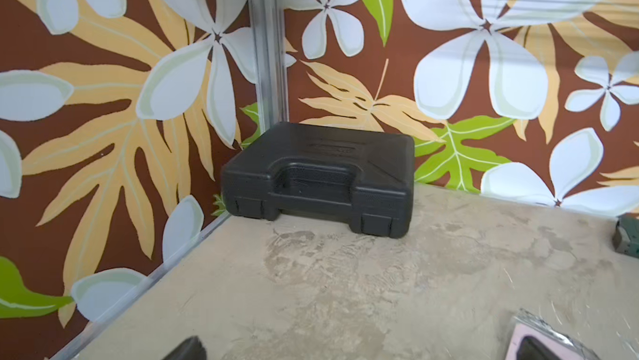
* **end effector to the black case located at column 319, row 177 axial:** 27.9cm
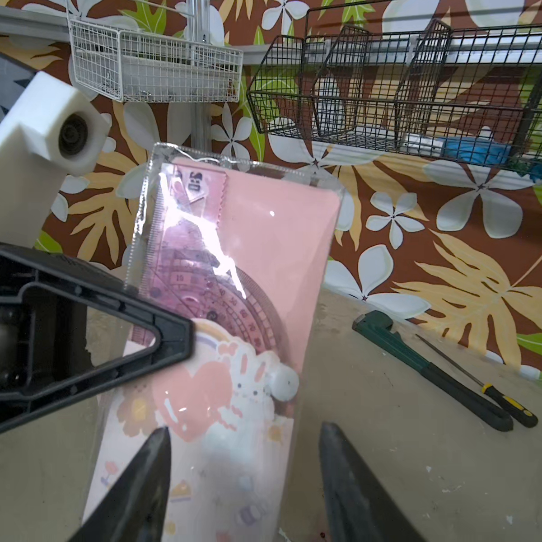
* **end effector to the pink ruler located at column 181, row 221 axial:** 6.4cm
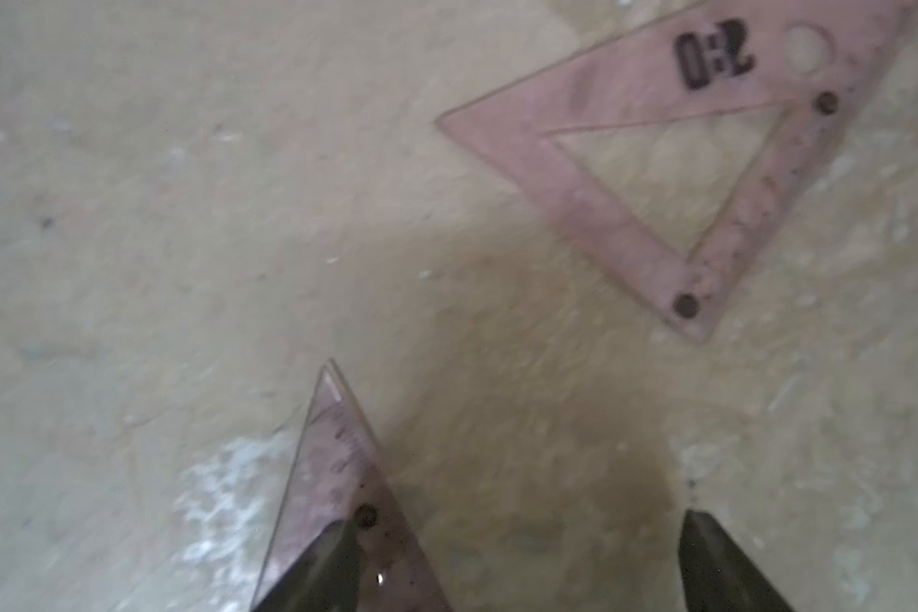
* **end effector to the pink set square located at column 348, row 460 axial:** 0.9cm
